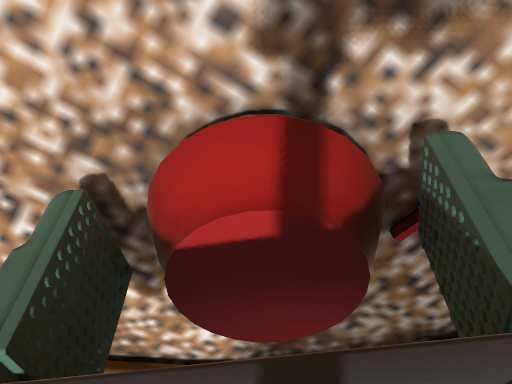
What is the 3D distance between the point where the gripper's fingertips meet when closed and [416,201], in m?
0.055

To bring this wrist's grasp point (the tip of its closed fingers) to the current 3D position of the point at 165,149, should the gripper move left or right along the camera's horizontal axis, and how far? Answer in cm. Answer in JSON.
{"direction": "left", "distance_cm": 2.9}

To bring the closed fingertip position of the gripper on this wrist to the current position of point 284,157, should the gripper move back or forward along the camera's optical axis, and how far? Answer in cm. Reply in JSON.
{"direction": "back", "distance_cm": 2.2}

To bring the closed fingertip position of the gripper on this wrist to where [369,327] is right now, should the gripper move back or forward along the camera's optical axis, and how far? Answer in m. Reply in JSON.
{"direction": "forward", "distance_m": 0.061}

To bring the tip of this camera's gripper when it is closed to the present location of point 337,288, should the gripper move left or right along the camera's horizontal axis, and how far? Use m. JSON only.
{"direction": "right", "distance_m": 0.022}

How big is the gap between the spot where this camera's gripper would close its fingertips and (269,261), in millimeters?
23

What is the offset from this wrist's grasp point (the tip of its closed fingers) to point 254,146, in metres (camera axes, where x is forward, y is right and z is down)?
(-0.021, -0.001, -0.018)

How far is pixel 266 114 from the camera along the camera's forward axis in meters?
0.123

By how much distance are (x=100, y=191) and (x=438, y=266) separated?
0.347 ft

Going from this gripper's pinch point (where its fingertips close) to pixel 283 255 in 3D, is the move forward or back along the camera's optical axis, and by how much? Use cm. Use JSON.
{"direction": "back", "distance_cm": 2.0}

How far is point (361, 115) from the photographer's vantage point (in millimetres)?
125

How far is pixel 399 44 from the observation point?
0.366 feet

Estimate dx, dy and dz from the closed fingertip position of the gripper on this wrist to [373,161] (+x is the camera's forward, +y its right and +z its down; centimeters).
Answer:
(0.4, 3.6, -1.5)

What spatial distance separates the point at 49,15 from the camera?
0.107 metres

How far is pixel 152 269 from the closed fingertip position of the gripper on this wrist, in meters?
0.060

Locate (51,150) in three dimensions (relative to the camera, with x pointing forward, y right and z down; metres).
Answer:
(0.133, -0.063, -0.013)

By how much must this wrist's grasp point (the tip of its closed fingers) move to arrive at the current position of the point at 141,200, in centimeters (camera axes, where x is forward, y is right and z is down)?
(1.4, -3.9, -0.3)

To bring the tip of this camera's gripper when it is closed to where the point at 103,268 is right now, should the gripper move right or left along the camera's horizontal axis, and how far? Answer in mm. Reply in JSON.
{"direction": "left", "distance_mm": 46}

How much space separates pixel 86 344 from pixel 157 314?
7.4cm

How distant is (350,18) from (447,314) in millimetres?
137
